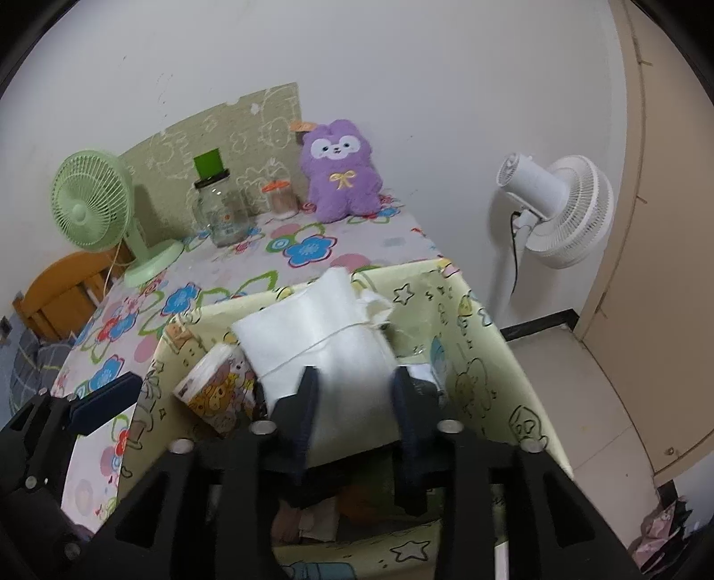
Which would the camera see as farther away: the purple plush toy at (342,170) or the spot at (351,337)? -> The purple plush toy at (342,170).
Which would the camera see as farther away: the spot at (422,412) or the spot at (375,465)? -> The spot at (375,465).
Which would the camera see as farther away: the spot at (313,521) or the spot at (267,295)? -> The spot at (267,295).
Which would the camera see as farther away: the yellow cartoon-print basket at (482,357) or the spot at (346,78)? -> The spot at (346,78).
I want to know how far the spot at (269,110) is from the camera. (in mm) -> 447 millimeters.
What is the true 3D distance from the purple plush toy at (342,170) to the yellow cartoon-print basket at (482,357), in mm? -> 423 millimeters.
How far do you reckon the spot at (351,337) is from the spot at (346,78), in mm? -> 566 millimeters.
